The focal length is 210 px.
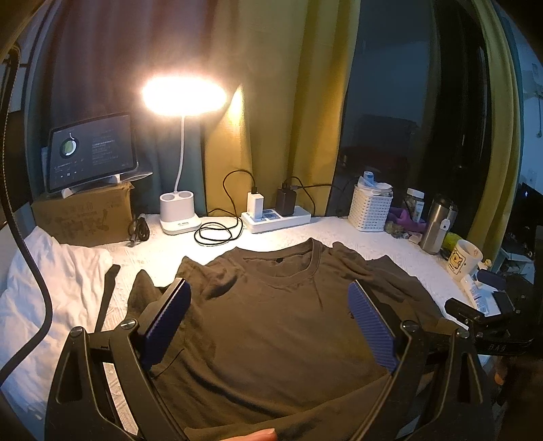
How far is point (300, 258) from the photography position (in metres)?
0.427

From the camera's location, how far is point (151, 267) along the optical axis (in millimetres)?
350

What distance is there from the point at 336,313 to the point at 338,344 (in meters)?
0.060

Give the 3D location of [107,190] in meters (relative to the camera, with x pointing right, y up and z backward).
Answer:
(-0.335, 0.072, -0.331)

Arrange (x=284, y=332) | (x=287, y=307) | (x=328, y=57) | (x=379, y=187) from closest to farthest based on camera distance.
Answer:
(x=284, y=332) < (x=287, y=307) < (x=328, y=57) < (x=379, y=187)

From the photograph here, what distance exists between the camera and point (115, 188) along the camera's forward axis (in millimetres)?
340

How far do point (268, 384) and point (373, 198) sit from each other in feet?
1.650

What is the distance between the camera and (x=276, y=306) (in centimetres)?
31.2

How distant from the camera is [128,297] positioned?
0.902 feet

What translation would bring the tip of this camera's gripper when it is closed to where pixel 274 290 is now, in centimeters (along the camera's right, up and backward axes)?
(0.7, -7.6, -21.4)

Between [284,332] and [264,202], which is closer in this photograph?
[284,332]

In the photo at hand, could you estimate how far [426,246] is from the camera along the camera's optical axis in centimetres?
47.1

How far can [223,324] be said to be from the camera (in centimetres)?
26.7

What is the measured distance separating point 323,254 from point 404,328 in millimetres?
383

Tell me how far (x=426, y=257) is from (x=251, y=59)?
0.655 meters

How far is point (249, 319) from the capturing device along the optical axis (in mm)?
282

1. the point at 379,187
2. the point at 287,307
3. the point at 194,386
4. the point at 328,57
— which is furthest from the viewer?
the point at 379,187

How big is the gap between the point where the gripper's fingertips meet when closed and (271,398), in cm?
17.2

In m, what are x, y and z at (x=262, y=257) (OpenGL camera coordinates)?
(-0.016, -0.065, -0.420)

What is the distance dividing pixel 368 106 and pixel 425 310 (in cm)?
58.9

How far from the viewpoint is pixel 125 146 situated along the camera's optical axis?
371 millimetres

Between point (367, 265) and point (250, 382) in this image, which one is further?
point (367, 265)

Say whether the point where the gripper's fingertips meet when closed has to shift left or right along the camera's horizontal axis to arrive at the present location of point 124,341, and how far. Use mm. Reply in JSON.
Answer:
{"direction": "left", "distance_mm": 54}

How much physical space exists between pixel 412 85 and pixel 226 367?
96.9 centimetres

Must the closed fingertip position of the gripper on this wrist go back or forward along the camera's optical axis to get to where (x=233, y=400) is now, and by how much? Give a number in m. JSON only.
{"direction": "forward", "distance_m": 0.041}

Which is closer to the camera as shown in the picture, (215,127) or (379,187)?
(215,127)

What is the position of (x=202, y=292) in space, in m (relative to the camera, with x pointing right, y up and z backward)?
(-0.107, -0.107, -0.308)
